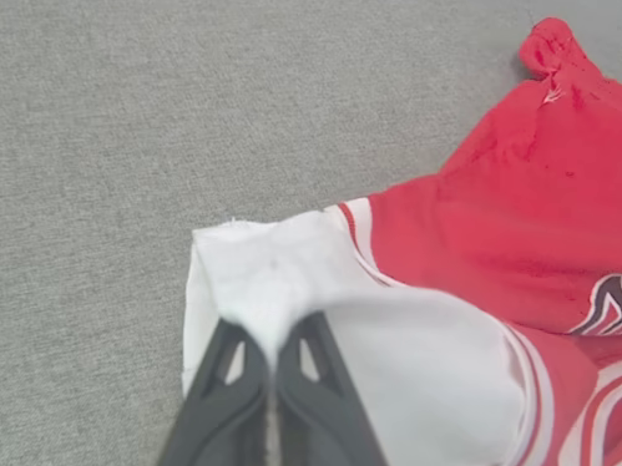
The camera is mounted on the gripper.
(1) what depth is point x=69, y=155 at
Answer in centimetres.
Solution: 27.3 centimeters
(2) Looking at this photo, what's the depth of point x=183, y=49, in centimetres?
Solution: 34.2 centimeters
(3) Say the depth of point x=345, y=107. Answer in centimetres.
Solution: 33.5 centimeters
(4) Which is farther from the spot the photo was taken from, point x=147, y=373 or point x=561, y=79?
Solution: point x=561, y=79
